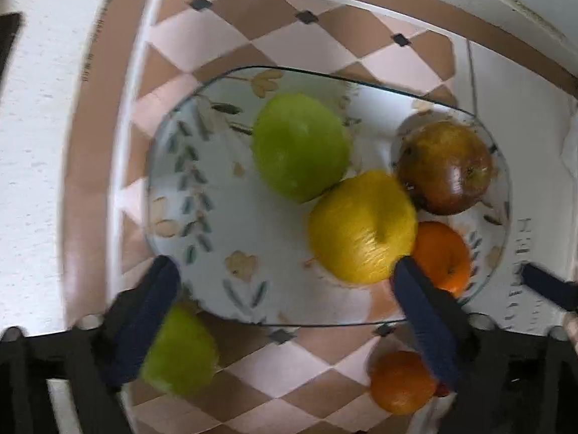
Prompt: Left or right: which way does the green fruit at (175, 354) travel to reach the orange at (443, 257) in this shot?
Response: right

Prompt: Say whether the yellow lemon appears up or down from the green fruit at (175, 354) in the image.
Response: up

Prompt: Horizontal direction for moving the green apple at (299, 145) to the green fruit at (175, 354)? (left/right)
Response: left

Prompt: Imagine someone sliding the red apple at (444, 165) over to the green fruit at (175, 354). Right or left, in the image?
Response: left

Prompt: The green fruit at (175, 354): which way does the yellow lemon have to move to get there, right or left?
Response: left

